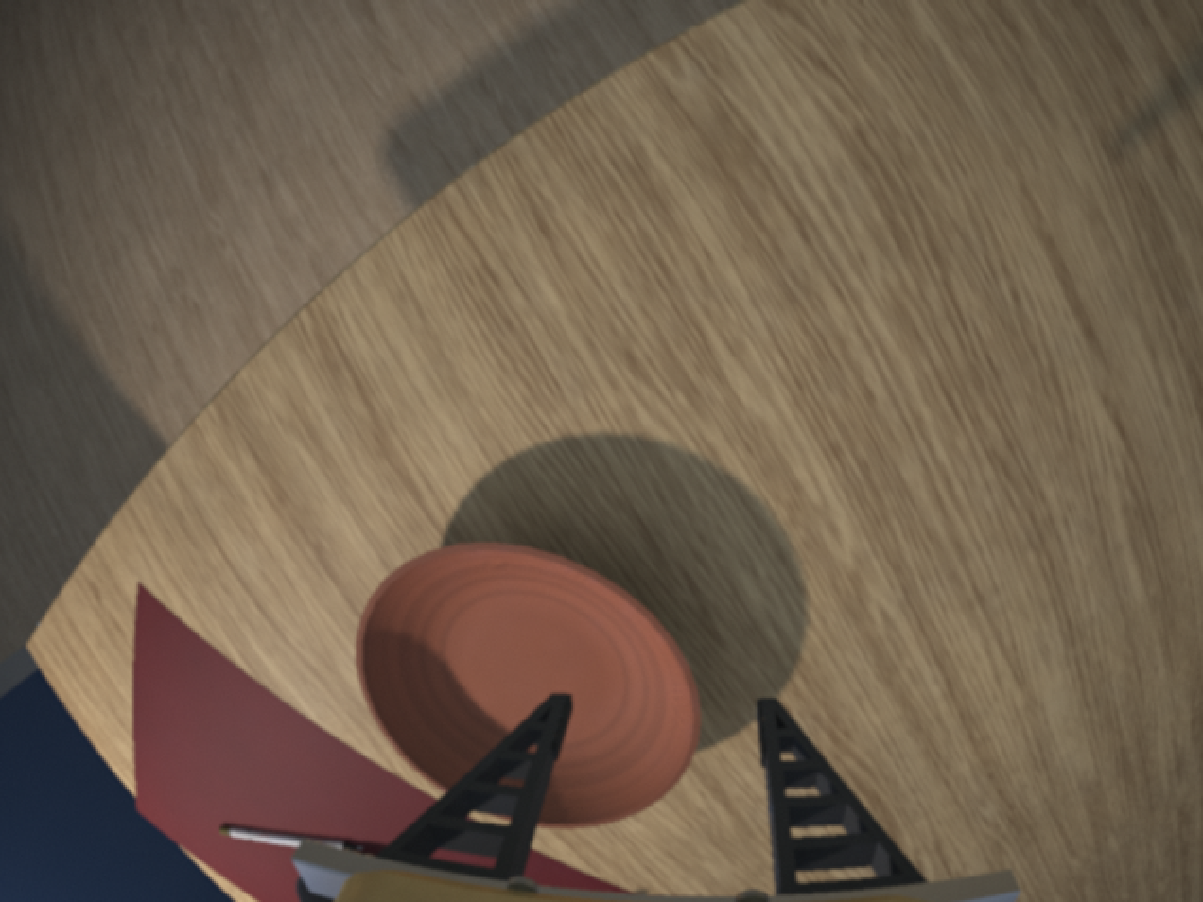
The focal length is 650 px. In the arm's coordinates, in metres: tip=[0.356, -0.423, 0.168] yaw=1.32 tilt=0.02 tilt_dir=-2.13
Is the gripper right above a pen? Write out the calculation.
Pen: at (280, 838)
Going straight down, the gripper lands at: (687, 529)
Gap right in the image ≈ -0.271 m
Gap up in the image ≈ -0.239 m
Image right, in the arm's axes = (cos(yaw), sin(yaw)) = (cos(1.32), sin(1.32)) = (0.248, 0.969)
Image up, in the arm's axes = (-sin(yaw), cos(yaw)) = (-0.969, 0.248)
Move = gap right × image right + gap up × image up = -0.271 × (0.248, 0.969) + (-0.239) × (-0.969, 0.248) = (0.164, -0.322) m
Target = tip + move = (0.356, -0.423) + (0.164, -0.322) = (0.520, -0.745) m
Distance to move = √(0.164² + (-0.322)²) = 0.361 m
Lined up (within 0.02 m)? 0.361 ≥ 0.02, so no
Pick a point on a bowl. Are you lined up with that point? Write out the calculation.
Bowl: at (505, 655)
Going straight down, the gripper lands at: (687, 529)
Gap right in the image ≈ -0.078 m
Gap up in the image ≈ -0.060 m
Image right, in the arm's axes = (cos(yaw), sin(yaw)) = (cos(1.32), sin(1.32)) = (0.248, 0.969)
Image up, in the arm's axes = (-sin(yaw), cos(yaw)) = (-0.969, 0.248)
Move = gap right × image right + gap up × image up = -0.078 × (0.248, 0.969) + (-0.060) × (-0.969, 0.248) = (0.039, -0.090) m
Target = tip + move = (0.356, -0.423) + (0.039, -0.090) = (0.395, -0.513) m
Distance to move = √(0.039² + (-0.090)²) = 0.098 m
Lined up (within 0.02 m)? 0.098 ≥ 0.02, so no
